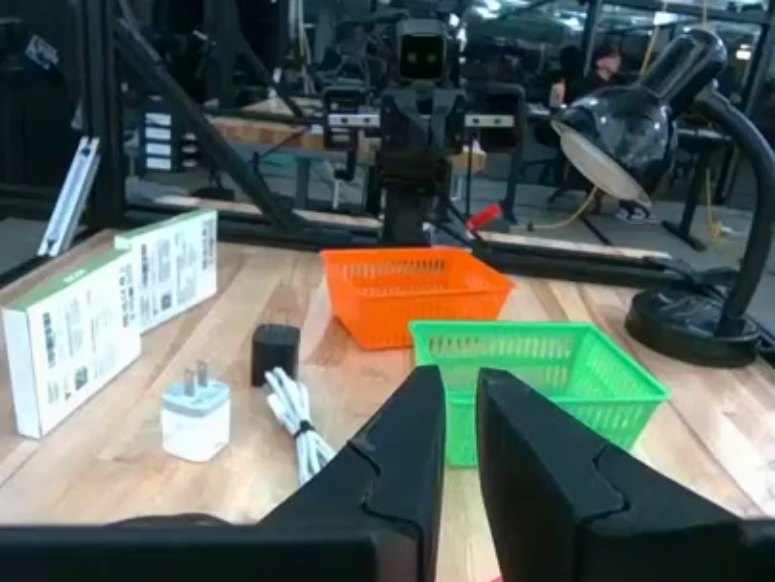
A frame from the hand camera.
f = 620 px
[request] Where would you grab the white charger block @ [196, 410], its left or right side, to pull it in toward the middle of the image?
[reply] Right.
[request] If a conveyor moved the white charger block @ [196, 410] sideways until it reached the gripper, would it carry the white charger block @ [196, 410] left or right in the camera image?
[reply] Right.
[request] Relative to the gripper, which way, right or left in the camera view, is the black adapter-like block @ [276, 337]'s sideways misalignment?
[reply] Left.
